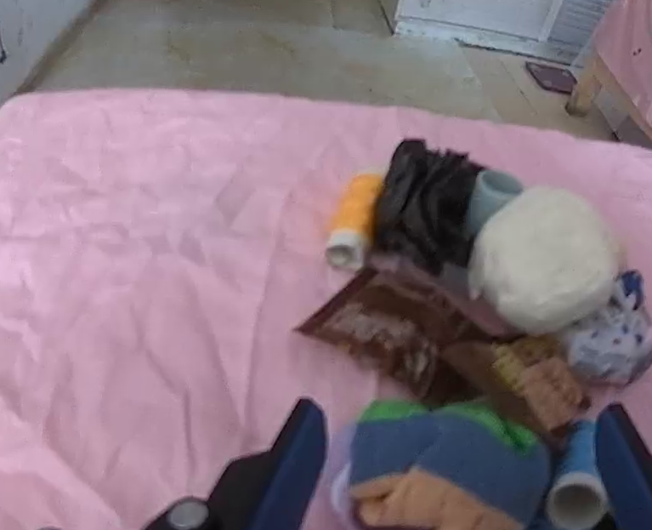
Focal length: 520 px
1. Range to the spot at pixel [146, 8]?
about 2.257 meters
2. How far do you reckon the white wad at [546, 259] is from the spot at pixel [365, 230]?
about 0.075 meters
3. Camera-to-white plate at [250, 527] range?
not in this picture
4. Report the point-to-point distance between the spot at pixel [343, 367] and the spot at pixel [65, 99].
about 0.237 meters
